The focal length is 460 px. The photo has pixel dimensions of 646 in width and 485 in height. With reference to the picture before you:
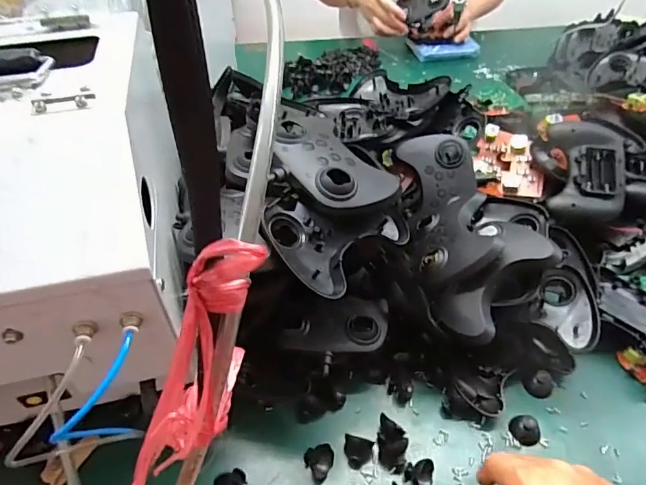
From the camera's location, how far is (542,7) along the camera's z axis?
1.263m

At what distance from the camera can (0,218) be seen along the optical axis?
28.4 cm

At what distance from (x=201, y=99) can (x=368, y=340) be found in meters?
0.336

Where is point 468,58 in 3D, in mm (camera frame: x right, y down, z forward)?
(314, -398, 1005)

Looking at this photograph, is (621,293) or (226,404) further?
(621,293)

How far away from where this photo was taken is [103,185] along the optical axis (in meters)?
0.310

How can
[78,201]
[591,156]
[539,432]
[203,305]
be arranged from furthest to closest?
[591,156] → [539,432] → [78,201] → [203,305]

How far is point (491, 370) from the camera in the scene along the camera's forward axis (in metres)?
0.454

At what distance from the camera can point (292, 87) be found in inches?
35.81

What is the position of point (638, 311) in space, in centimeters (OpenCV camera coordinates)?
(32.5, 7.1, 47.8)

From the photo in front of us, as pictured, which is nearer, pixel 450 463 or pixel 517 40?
pixel 450 463

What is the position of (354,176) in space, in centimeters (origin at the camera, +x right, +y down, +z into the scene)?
(2.5, -5.4, 37.7)

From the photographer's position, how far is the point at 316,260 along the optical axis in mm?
362

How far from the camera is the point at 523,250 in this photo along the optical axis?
1.380ft

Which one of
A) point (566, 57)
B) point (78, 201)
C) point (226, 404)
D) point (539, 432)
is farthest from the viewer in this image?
point (566, 57)

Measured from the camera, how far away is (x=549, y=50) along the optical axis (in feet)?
3.185

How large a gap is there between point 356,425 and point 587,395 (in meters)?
0.224

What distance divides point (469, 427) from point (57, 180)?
1.277ft

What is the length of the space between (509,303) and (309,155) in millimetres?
229

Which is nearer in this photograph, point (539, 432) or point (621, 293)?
point (539, 432)

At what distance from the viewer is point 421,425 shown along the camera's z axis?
42.6 centimetres

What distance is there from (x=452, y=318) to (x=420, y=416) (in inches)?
3.87

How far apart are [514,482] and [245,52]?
105.6cm
